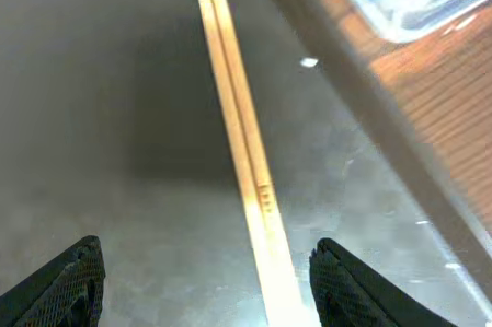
fingertip distance (the wooden chopsticks seen at (x=231, y=120)) = 9 cm.
